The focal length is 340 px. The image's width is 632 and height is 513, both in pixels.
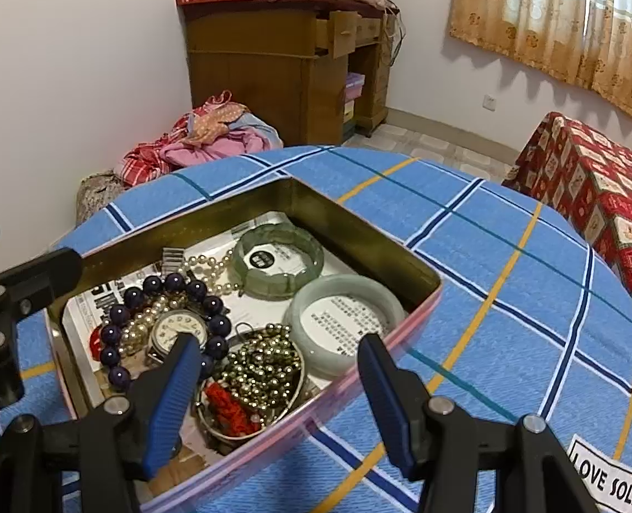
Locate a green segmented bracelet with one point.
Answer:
[285, 289]

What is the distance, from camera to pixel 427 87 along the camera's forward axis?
1.905m

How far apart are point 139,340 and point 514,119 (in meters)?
2.269

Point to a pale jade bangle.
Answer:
(343, 283)

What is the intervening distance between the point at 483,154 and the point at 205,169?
7.018 feet

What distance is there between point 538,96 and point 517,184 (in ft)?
2.905

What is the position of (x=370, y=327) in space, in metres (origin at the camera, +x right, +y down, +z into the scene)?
(0.036, 0.045, 0.212)

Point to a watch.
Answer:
(177, 327)

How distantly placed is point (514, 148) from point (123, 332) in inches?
91.80

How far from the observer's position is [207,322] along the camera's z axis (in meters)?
0.190

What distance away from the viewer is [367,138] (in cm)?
193.3

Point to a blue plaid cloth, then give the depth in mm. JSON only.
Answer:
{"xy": [505, 297], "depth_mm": 235}

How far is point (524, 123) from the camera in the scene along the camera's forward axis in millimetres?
1725

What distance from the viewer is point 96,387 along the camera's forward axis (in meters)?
0.152

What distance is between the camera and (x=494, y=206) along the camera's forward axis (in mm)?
323

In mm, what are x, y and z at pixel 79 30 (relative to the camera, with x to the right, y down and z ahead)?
(-710, -717, 682)

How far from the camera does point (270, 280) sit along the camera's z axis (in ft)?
0.706

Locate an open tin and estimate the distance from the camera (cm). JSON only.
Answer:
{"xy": [358, 243], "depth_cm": 23.2}

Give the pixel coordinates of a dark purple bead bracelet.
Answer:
(111, 335)

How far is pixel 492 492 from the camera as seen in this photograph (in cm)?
13.3

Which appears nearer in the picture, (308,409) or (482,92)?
(308,409)

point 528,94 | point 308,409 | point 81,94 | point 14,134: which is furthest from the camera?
point 528,94
